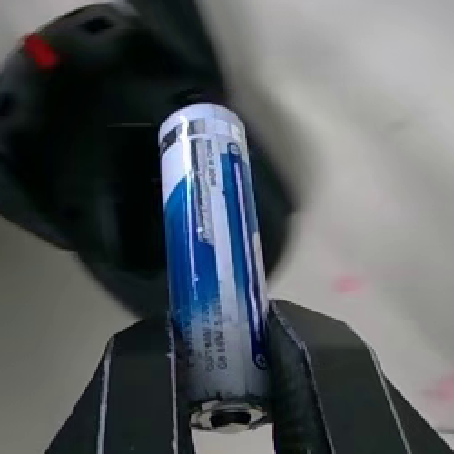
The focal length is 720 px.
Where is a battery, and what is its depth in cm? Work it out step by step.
Pixel: (217, 289)
Edges: (167, 271), (261, 264)
Size in pixels = √((261 − 167)² + (271 − 264)²) = 94 px
True size ≈ 1.4 cm
Depth = focal length × true size ÷ size in pixels = 720 × 1.4 ÷ 94 = 10.7 cm
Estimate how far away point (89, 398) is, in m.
0.075
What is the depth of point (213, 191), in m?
0.109
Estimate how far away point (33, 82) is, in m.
0.205
